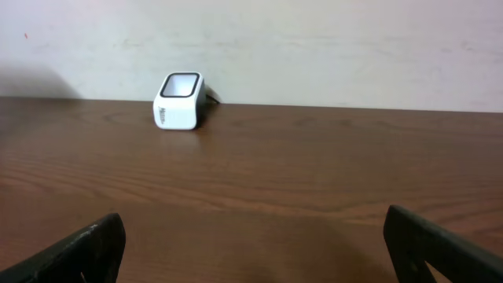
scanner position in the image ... (180, 101)
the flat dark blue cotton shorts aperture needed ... not in the image
